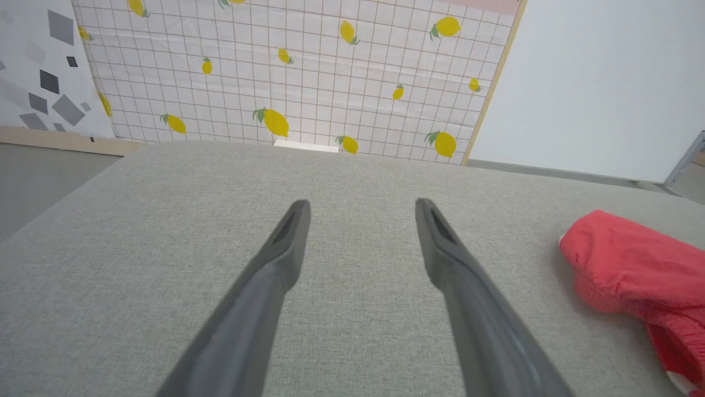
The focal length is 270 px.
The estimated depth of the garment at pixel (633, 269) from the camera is 22 cm.
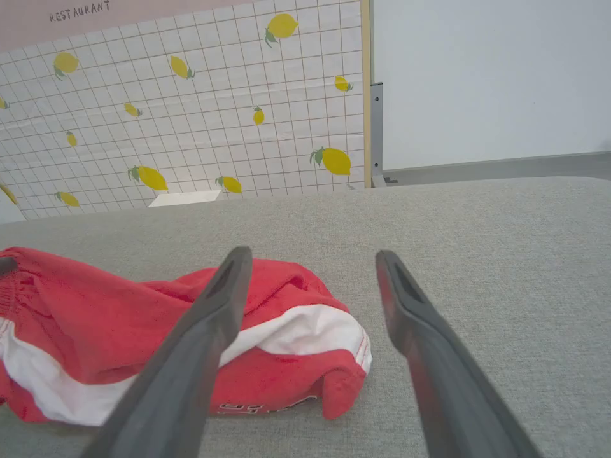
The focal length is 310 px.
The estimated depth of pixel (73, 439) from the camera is 20 cm.
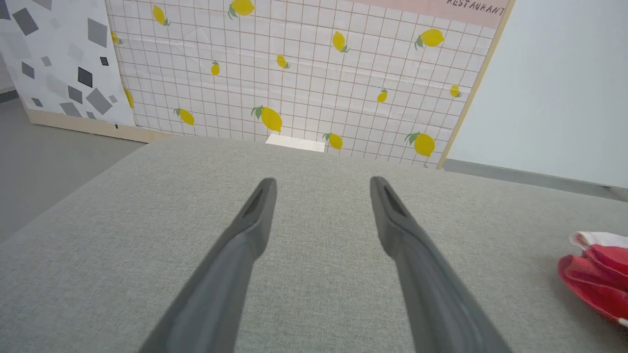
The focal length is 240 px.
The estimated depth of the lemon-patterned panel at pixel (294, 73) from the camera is 83 cm.
